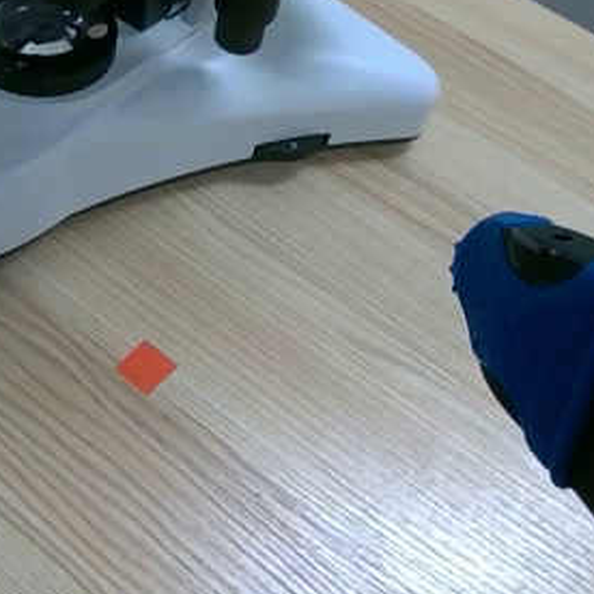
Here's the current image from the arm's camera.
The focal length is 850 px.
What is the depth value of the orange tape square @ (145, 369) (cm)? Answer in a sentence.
In this image, the depth of the orange tape square @ (145, 369) is roughly 36 cm.
